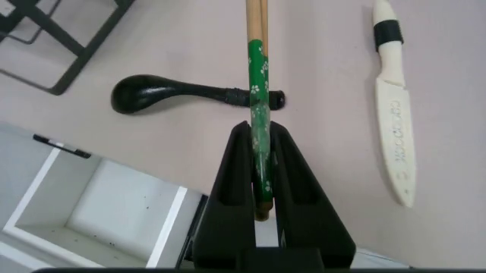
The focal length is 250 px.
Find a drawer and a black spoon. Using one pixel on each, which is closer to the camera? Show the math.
Drawer: at (100, 214), depth ~ 60.2 cm
Black spoon: at (140, 90), depth ~ 21.5 cm
Comparison: 21.5 < 60.2
Answer: black spoon
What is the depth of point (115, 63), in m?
0.254
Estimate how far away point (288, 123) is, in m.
0.217
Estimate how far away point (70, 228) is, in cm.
60.1
